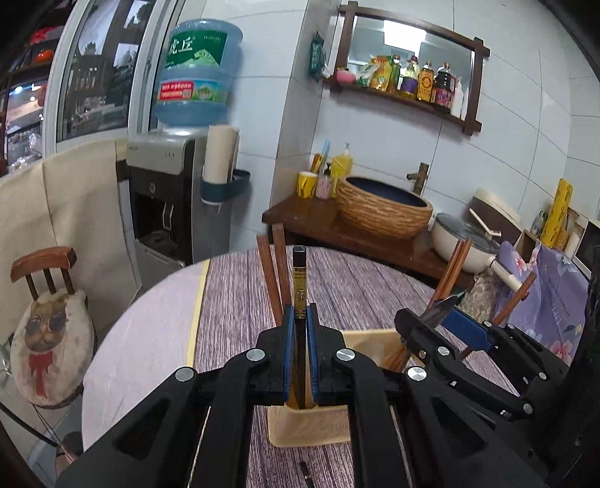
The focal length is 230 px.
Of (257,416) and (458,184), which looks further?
(458,184)

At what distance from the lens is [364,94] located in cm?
85.9

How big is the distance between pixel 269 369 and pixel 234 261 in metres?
0.44

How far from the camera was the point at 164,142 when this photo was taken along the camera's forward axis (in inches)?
20.34

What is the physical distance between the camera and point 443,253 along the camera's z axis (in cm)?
67.9

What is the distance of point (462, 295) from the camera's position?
0.66m

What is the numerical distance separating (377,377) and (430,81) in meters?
1.11

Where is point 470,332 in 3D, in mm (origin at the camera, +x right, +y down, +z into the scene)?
(117, 55, 119)

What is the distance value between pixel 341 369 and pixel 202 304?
353 mm

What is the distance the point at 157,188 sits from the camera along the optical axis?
0.60 meters

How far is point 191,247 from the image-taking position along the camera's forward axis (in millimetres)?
708

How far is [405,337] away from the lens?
0.420ft

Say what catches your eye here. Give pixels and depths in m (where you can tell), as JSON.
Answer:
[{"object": "beige utensil holder", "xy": [311, 428], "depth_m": 0.146}, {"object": "short dark stick", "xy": [306, 473]}, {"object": "black-and-gold chopstick", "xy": [299, 278], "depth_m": 0.115}, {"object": "water dispenser", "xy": [169, 195]}, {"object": "cat cushion", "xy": [49, 338]}, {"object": "woven basin", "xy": [383, 210], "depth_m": 0.669}]

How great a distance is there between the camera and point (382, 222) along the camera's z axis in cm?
69.2

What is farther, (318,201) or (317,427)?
(318,201)

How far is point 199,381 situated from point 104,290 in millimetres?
950

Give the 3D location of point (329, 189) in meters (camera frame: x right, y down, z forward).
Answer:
(0.128, -0.278, 0.986)

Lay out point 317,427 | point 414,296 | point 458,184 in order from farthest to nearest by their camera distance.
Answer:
point 458,184 → point 414,296 → point 317,427
